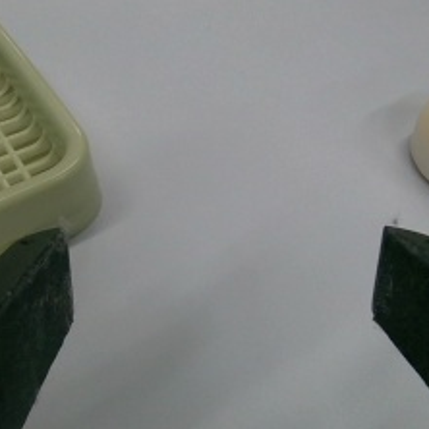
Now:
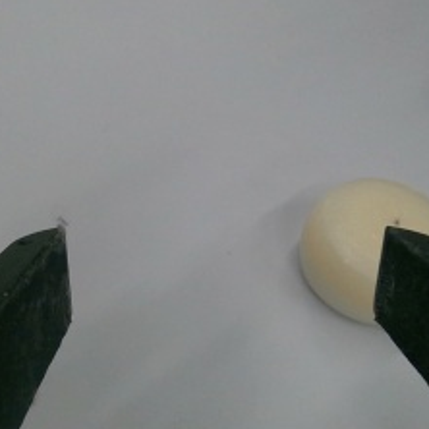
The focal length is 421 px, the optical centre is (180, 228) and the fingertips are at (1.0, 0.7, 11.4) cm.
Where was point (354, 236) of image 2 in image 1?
out of view
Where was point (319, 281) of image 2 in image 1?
out of view
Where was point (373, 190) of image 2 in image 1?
out of view
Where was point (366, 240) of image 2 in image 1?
out of view
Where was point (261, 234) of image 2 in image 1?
[369, 129]
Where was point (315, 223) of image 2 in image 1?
out of view
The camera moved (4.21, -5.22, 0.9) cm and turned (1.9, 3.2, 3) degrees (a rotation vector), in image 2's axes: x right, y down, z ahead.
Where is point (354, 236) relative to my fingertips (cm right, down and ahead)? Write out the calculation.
Match in image 1: out of view, so can't triangulate
Estimated depth ≈ 17.8 cm
Right of the camera = (x − centre x) × depth ÷ focal length = (354 − 180) × 17.8 ÷ 421 = 7.4 cm
Down from the camera = (y − centre y) × depth ÷ focal length = (236 − 228) × 17.8 ÷ 421 = 0.3 cm
From the fingertips = (right, down, depth) − fingertips = (7.4, 0.3, 17.8) − (1.0, 0.7, 11.4) = (6.4, -0.4, 6.4) cm
If I closed now, would that point be between the fingertips? no
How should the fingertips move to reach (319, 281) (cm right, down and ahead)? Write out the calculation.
Match in image 1: out of view, so can't triangulate
Estimated depth ≈ 18.4 cm
Right of the camera = (x − centre x) × depth ÷ focal length = (319 − 180) × 18.4 ÷ 421 = 6.1 cm
Down from the camera = (y − centre y) × depth ÷ focal length = (281 − 228) × 18.4 ÷ 421 = 2.3 cm
From the fingertips = (right, down, depth) − fingertips = (6.1, 2.3, 18.4) − (1.0, 0.7, 11.4) = (5.1, 1.6, 7.0) cm
If I closed now, would that point be between the fingertips? no
